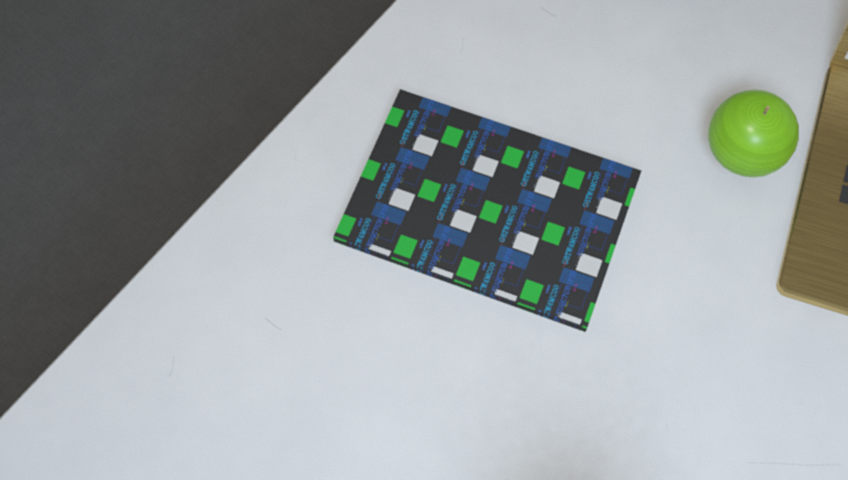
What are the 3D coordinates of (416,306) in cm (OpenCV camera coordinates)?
(-0.6, 5.2, 90.4)

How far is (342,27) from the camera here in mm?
1744

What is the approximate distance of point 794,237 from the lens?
91.6 cm

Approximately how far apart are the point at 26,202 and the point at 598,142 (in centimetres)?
97.4

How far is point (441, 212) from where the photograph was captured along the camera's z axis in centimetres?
92.5

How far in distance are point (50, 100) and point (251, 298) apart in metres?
0.924

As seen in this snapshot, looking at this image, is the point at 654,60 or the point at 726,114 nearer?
the point at 726,114

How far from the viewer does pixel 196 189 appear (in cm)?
163.6

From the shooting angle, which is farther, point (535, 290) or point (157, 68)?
point (157, 68)

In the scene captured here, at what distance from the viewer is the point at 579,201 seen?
92.9 centimetres

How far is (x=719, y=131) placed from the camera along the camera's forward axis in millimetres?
912

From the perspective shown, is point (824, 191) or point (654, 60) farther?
point (654, 60)

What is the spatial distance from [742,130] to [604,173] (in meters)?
0.114

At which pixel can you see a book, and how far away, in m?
(490, 209), 0.926 m

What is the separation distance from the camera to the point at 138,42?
5.682 feet

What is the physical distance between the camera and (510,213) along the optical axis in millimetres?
925

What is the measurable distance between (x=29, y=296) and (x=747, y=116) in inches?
41.58

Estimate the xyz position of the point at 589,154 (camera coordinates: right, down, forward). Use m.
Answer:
(0.137, -0.071, 0.946)
